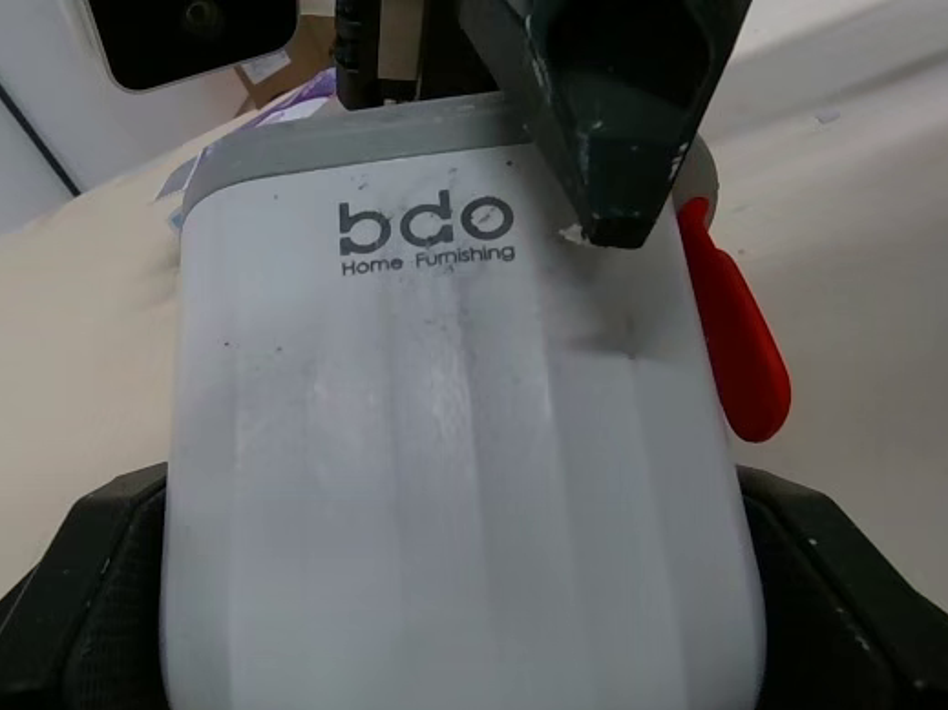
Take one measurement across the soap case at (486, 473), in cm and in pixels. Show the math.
Physical span ≈ 5.7 cm
Edge pixels: (166, 500), (729, 454)
Span in the image = √((729 - 166)² + (500 - 454)²) = 565 px
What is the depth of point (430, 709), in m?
0.063
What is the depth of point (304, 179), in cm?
8.2
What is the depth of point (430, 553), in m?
0.065
